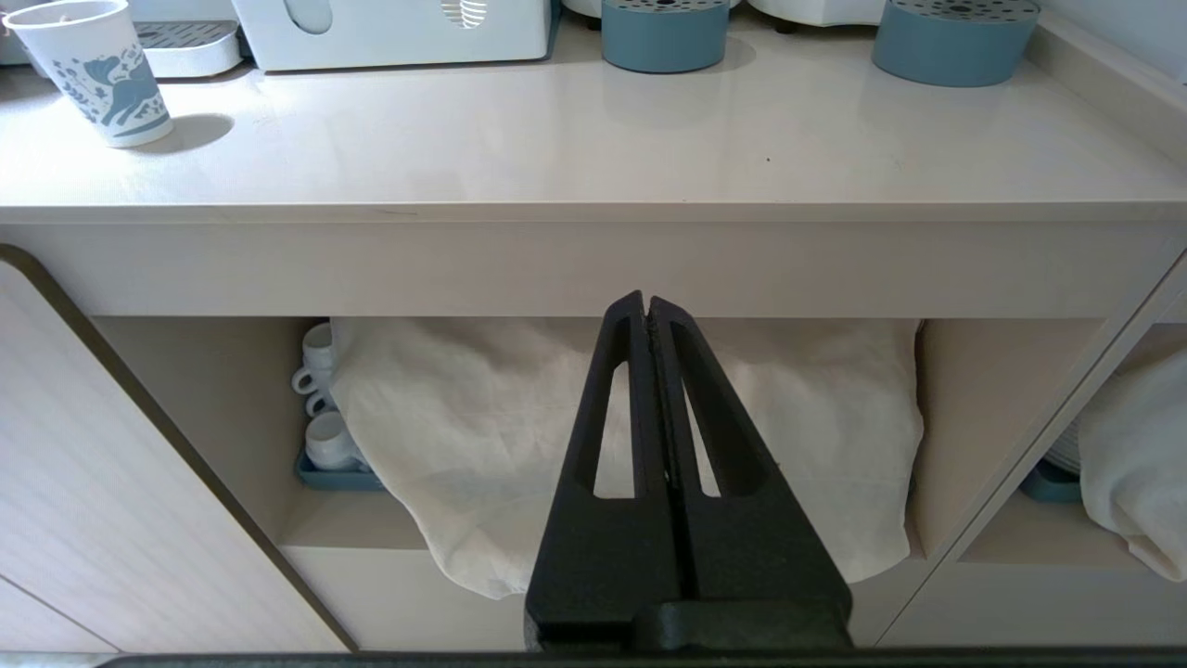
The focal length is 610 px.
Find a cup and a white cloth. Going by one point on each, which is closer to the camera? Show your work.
Cup: at (331, 451), depth ≈ 76.7 cm
White cloth: at (1135, 414), depth ≈ 63.9 cm
Comparison: 63.9 < 76.7
Answer: white cloth
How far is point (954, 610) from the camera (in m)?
0.797
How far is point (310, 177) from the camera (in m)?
0.418
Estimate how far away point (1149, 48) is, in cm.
47.5
